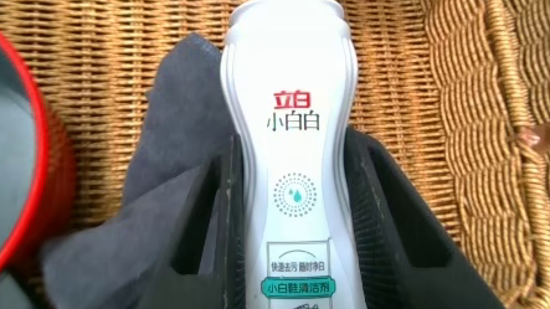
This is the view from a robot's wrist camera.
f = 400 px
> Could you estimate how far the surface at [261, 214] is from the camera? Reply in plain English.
It's roughly 0.10 metres from the lens.
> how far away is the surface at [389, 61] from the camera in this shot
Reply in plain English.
Close to 0.29 metres.
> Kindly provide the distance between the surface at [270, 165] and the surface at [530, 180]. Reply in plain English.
It's about 0.19 metres.
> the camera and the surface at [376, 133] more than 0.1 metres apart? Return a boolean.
True
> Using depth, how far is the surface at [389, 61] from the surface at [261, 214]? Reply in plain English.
0.22 metres
